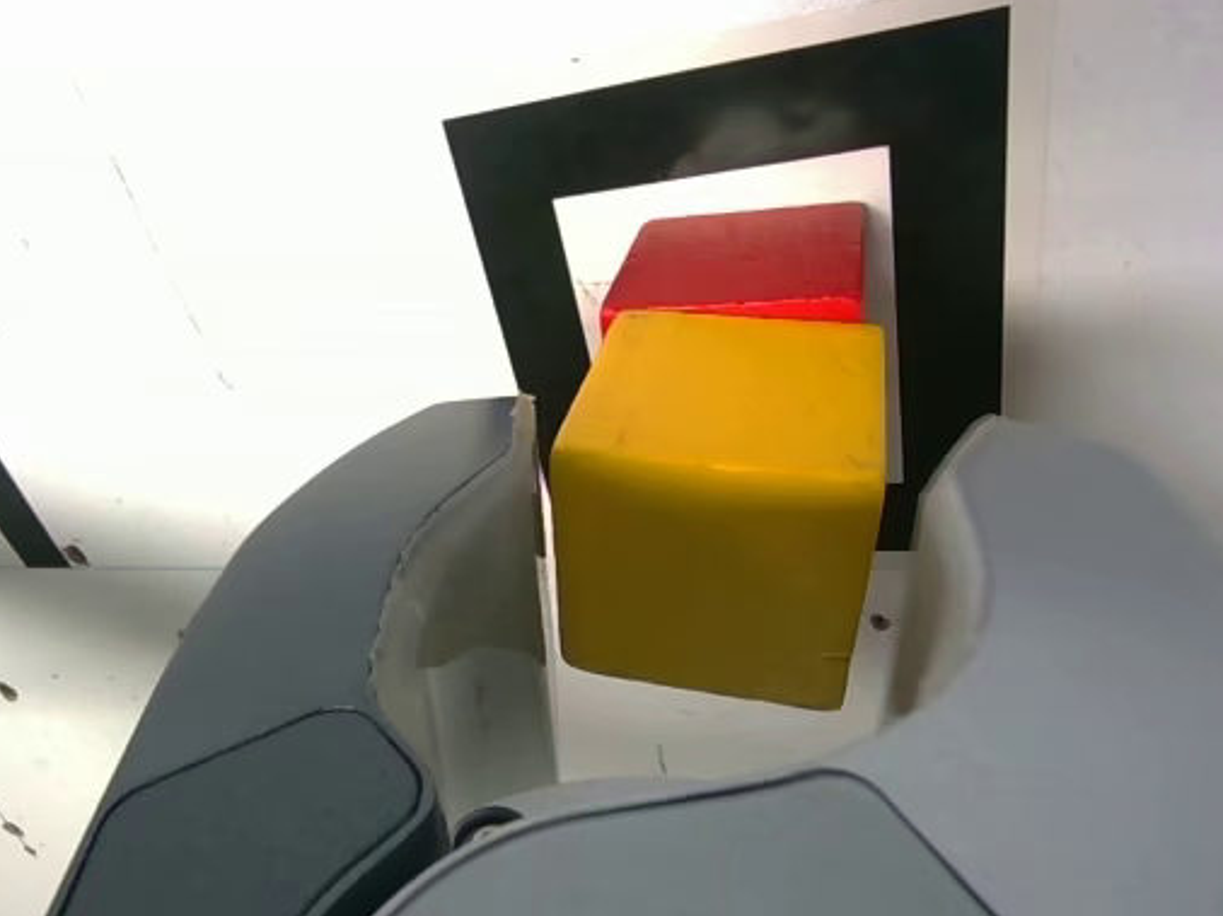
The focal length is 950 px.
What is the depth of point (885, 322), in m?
0.178
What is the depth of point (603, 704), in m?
0.265
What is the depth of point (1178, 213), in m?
0.153
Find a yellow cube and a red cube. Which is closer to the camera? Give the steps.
Yellow cube: pixel (721, 506), depth ≈ 11.5 cm
Red cube: pixel (745, 264), depth ≈ 15.4 cm
Depths: 11.5 < 15.4
Answer: yellow cube
